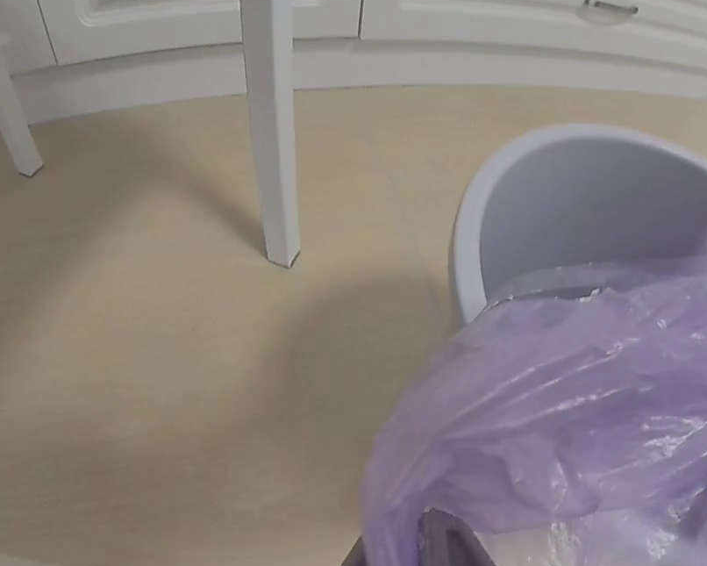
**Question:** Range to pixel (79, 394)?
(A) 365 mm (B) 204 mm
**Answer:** A

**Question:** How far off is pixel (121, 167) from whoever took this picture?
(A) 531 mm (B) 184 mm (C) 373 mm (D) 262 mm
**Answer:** A

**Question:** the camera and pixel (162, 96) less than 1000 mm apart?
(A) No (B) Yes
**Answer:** B

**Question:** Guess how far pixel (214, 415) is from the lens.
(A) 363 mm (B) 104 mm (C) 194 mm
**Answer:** A

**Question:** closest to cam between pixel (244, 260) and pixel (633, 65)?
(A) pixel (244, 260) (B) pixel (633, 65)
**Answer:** A

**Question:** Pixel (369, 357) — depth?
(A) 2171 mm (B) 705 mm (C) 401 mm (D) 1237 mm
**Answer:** C

